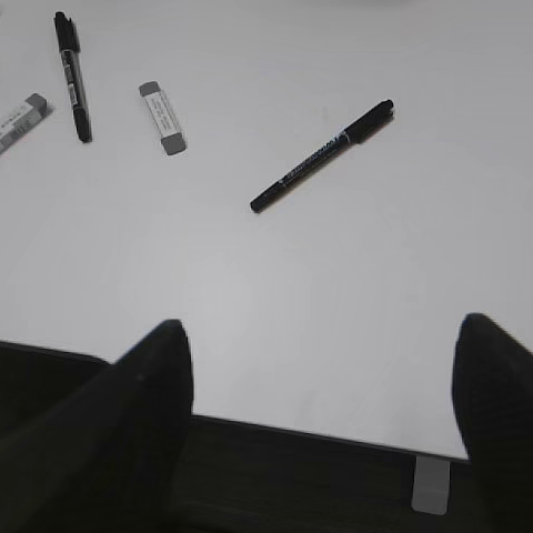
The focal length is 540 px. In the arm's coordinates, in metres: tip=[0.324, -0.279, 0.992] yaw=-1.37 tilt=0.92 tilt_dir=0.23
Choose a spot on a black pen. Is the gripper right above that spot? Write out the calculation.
Black pen: at (321, 153)
Spot straight below the gripper: (340, 518)
Gap right in the picture ≈ -0.006 m
Gap up in the picture ≈ 0.210 m
Picture right, in the arm's axes = (cos(yaw), sin(yaw)) = (cos(-1.37), sin(-1.37)) = (0.199, -0.980)
Picture up, in the arm's axes = (-sin(yaw), cos(yaw)) = (0.980, 0.199)
Move = gap right × picture right + gap up × picture up = -0.006 × (0.199, -0.980) + 0.210 × (0.980, 0.199) = (0.205, 0.048) m
Goal = tip + move = (0.324, -0.279) + (0.205, 0.048) = (0.529, -0.231) m
Distance to move = √(0.205² + 0.048²) = 0.211 m
Lined up (within 0.02 m)? 0.211 ≥ 0.02, so no
